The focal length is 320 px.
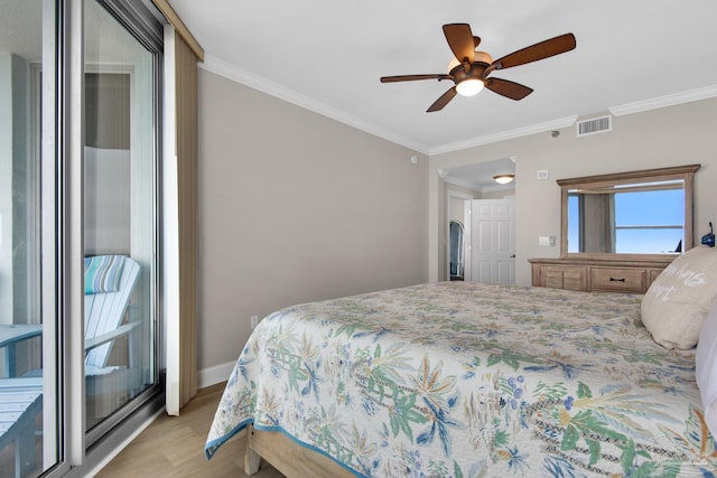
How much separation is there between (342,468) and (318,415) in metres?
0.19

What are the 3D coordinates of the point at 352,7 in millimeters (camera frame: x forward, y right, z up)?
(2010, -38, 1439)

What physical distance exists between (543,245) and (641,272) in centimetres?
100

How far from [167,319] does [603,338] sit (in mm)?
2380

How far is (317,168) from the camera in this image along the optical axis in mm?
3402

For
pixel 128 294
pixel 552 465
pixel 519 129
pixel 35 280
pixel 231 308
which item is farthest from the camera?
pixel 519 129

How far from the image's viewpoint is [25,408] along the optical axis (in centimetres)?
129

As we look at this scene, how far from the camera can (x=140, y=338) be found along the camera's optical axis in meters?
2.11

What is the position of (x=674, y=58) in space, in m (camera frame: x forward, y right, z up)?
(2.57, 2.51, 1.43)

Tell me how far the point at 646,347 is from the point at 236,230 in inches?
103

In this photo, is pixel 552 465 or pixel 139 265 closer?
pixel 552 465

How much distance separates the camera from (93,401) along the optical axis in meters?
1.69

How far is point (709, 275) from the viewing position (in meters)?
1.02

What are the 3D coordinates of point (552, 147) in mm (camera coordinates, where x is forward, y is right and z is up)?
(3879, 2329, 1101)

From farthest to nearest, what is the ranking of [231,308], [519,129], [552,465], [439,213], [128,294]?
[439,213]
[519,129]
[231,308]
[128,294]
[552,465]

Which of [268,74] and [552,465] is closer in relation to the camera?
[552,465]

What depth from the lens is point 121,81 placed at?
1.97 meters

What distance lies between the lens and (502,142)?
14.0 feet

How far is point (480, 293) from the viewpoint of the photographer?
215 cm

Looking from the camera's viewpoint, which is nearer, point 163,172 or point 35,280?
point 35,280

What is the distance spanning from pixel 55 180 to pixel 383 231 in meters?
3.26

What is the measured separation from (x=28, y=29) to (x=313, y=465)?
210 cm

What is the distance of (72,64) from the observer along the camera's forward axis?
1.47m
